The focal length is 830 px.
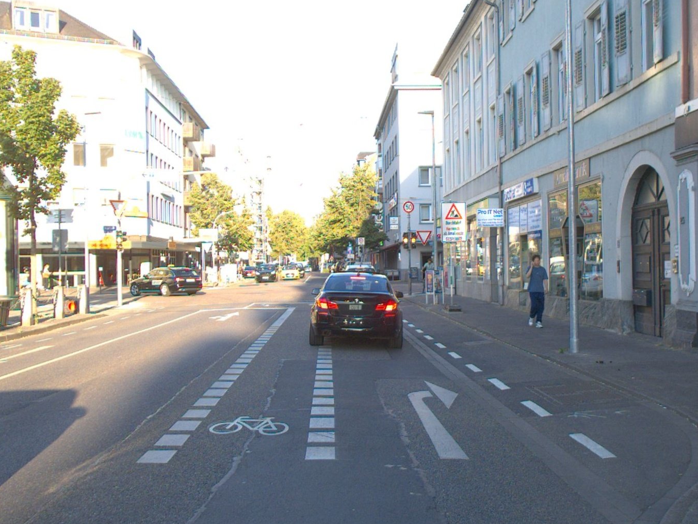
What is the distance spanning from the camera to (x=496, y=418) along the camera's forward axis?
8.90 metres

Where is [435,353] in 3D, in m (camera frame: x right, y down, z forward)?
(1.65, 1.68, 15.90)

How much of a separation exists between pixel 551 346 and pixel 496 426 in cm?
752

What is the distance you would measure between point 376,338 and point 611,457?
9.19 metres

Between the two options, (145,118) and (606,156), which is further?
(145,118)

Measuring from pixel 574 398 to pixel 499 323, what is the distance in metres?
11.8

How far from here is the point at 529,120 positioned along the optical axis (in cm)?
2564

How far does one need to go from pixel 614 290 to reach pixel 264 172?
2389 cm

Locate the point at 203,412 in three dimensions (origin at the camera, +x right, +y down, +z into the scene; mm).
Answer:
(-1603, 1581, 9231)

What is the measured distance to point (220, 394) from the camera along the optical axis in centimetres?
1051

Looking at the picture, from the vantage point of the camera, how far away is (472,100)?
1379 inches

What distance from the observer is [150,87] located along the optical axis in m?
65.5

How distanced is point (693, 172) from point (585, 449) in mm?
8130

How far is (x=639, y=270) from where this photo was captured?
1742cm

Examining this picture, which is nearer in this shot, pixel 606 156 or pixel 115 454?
pixel 115 454

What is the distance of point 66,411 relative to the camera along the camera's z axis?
9.33 meters

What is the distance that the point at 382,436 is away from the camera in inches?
307

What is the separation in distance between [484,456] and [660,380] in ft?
14.0

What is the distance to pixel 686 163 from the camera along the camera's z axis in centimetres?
1408

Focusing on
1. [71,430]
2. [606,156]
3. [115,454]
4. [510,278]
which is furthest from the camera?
[510,278]

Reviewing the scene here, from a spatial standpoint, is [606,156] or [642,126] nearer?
[642,126]

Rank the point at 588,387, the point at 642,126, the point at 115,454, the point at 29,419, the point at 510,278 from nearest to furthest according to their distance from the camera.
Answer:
1. the point at 115,454
2. the point at 29,419
3. the point at 588,387
4. the point at 642,126
5. the point at 510,278

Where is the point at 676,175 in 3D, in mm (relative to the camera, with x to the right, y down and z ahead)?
(5812, -1466, 14622)
